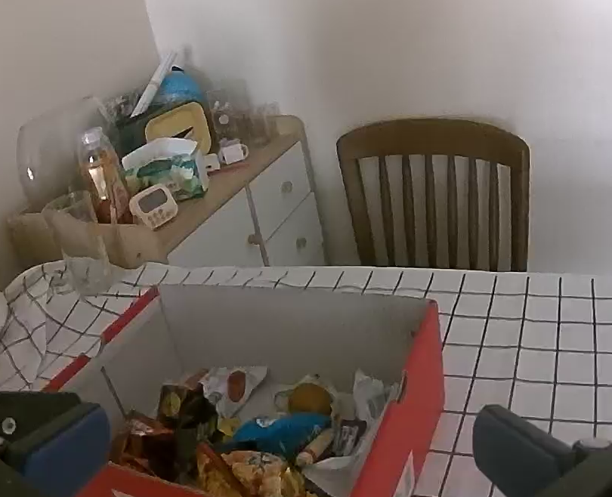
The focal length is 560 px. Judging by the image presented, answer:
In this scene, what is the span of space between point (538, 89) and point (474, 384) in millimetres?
822

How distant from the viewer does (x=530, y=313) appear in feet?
1.79

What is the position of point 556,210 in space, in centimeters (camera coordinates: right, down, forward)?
(56.0, -9.0, 117.2)

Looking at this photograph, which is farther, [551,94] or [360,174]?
[360,174]

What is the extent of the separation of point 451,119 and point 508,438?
114.5 cm

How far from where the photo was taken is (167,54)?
4.355 ft

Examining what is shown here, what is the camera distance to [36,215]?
86.3 centimetres

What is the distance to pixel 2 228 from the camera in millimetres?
916

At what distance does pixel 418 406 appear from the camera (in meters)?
0.38

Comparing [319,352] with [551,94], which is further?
[551,94]

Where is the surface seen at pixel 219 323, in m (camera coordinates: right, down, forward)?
(-0.081, 0.070, 0.520)

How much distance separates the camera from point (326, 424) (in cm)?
42.7

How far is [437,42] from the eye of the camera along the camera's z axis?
1.10 m

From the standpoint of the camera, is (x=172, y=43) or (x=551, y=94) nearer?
(x=551, y=94)

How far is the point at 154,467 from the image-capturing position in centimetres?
40.7

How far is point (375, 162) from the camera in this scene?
1.26 metres

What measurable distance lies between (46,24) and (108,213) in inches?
18.70

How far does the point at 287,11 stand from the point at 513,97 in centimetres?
52.7

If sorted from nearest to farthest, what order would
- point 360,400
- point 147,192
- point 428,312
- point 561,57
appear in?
point 428,312, point 360,400, point 147,192, point 561,57

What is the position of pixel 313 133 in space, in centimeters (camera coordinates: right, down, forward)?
(1.9, -27.1, 130.7)

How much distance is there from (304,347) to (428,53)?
0.85 metres

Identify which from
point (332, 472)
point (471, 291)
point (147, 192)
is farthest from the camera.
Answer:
point (147, 192)

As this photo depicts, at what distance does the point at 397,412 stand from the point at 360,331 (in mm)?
131
